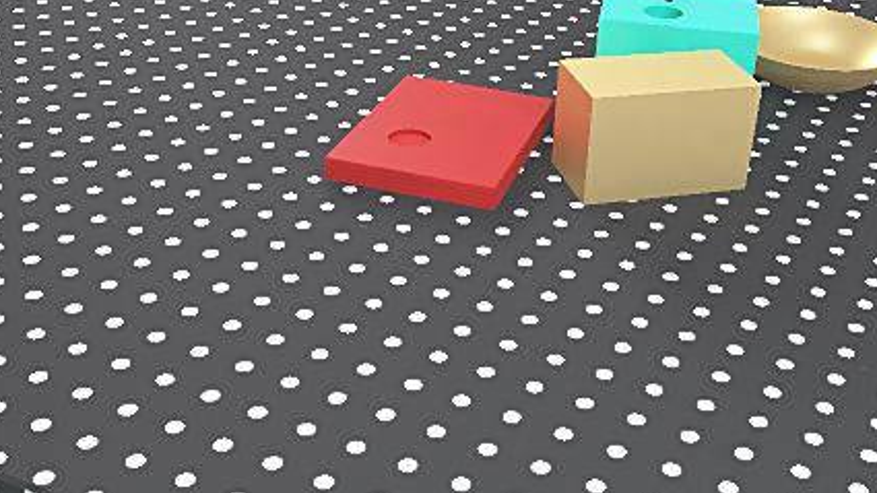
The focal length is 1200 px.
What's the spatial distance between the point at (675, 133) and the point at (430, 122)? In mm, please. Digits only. 161
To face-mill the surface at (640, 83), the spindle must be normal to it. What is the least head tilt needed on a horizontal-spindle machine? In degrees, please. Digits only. 89
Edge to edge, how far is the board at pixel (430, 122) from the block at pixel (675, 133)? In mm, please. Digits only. 15
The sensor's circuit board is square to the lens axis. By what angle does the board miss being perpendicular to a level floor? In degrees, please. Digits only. 30
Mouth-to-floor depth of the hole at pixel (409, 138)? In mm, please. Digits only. 3
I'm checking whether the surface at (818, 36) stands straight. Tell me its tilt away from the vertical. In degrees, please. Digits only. 45
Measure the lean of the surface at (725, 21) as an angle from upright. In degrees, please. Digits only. 89
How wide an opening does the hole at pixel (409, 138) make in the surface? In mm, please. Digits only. 26
